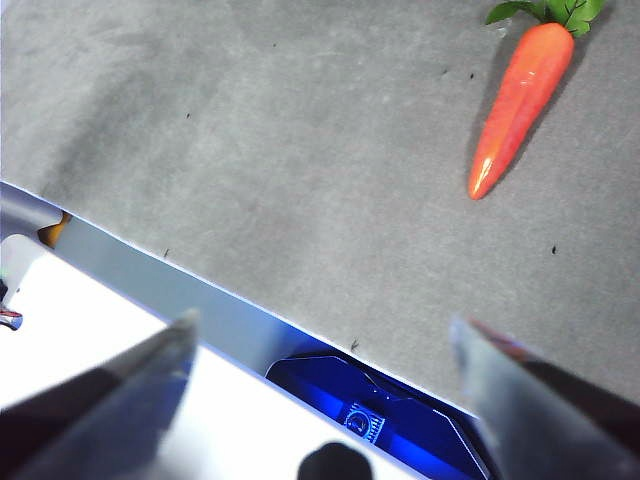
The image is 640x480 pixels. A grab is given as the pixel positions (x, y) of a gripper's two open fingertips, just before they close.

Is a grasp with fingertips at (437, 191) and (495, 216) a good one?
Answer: No

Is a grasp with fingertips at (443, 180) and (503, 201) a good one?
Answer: No

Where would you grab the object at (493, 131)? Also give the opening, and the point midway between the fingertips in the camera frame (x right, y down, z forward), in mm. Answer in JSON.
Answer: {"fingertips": [[480, 114], [547, 132]], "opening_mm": 53, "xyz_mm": [143, -90, 352]}

